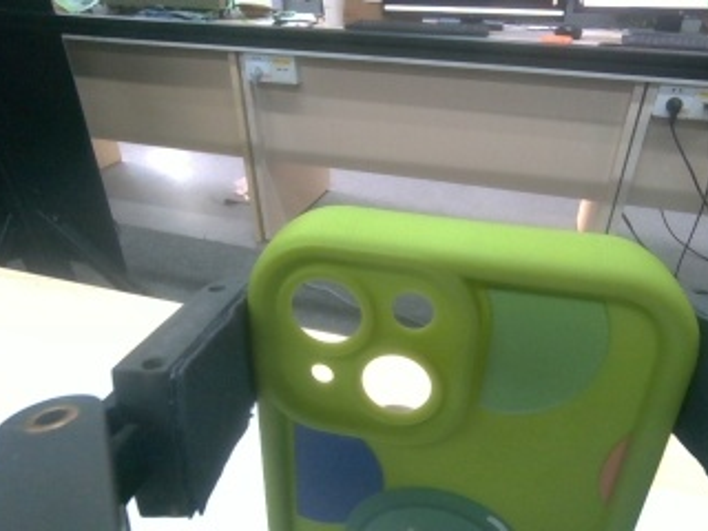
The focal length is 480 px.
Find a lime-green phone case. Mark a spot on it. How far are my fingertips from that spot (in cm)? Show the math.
Where the fingertips would meet: at (442, 294), depth ≈ 11.2 cm
Lime-green phone case: at (536, 370), depth ≈ 8.4 cm
Forward = object depth - fingertip depth = 8.4 - 11.2 = -2.8 cm
Right of the fingertips ≈ 1.4 cm
Down from the fingertips ≈ 1.2 cm
Distance = sqrt(forward^2 + right^2 + down^2) = sqrt((-2.8)^2 + 1.4^2 + 1.2^2) = 3.4 cm
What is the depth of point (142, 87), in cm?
161.5
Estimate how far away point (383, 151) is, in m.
1.55
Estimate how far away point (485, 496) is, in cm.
9.3
